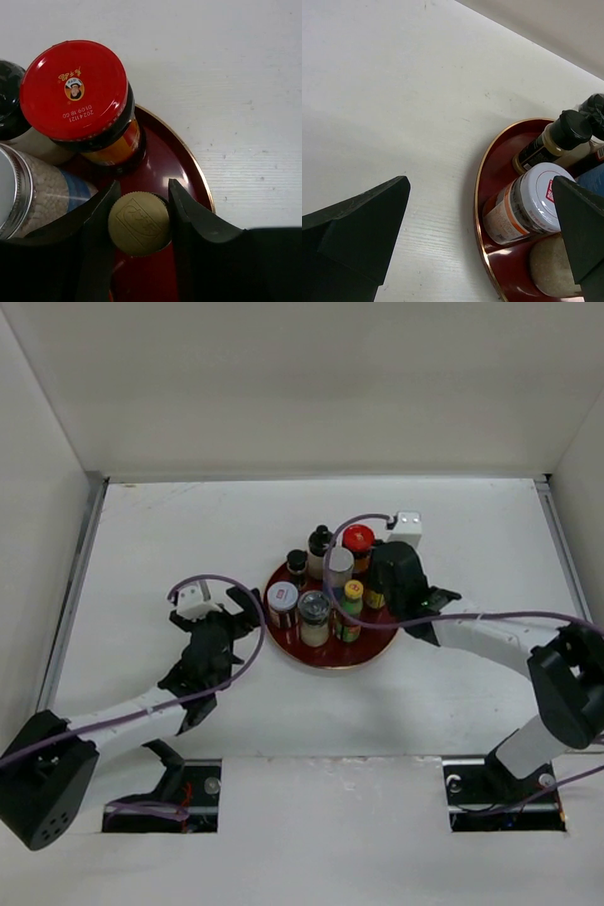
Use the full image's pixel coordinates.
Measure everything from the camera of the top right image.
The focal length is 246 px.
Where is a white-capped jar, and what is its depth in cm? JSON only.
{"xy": [533, 201], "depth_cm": 19.8}
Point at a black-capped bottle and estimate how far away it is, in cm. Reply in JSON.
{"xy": [567, 129], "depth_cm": 25.1}
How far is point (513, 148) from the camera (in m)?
0.35
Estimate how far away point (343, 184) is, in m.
0.23
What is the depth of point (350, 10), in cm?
33.4
